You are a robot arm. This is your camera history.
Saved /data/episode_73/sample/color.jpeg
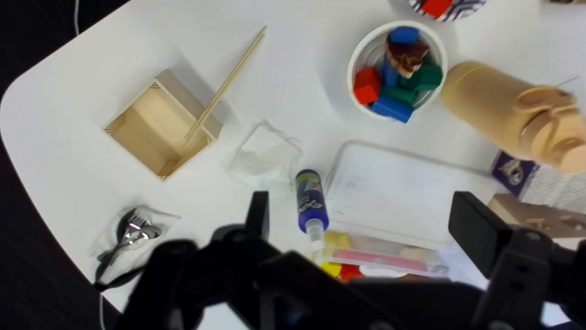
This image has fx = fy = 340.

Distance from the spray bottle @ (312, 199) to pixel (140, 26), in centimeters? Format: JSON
{"value_cm": 37.8}
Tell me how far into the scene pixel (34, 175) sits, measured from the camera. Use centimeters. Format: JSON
{"value_cm": 62.8}
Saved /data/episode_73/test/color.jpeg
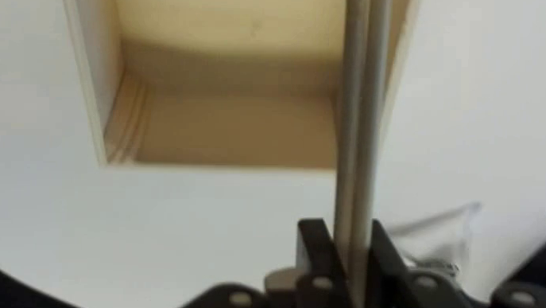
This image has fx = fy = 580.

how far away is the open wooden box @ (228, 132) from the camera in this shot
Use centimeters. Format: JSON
{"value_cm": 28.6}
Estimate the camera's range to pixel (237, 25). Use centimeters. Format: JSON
{"value_cm": 28.4}
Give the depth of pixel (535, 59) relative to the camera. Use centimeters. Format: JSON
{"value_cm": 30.6}
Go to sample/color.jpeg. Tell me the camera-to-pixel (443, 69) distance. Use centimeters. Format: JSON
{"value_cm": 52.8}
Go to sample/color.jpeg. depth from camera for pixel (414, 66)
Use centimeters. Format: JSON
{"value_cm": 49.3}
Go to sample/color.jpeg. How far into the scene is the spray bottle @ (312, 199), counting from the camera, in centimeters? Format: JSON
{"value_cm": 55.8}
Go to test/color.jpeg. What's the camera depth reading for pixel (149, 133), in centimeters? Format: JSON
{"value_cm": 28.0}
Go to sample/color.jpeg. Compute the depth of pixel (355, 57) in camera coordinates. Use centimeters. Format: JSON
{"value_cm": 51.5}
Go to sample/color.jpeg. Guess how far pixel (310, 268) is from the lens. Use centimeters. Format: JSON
{"value_cm": 9.2}
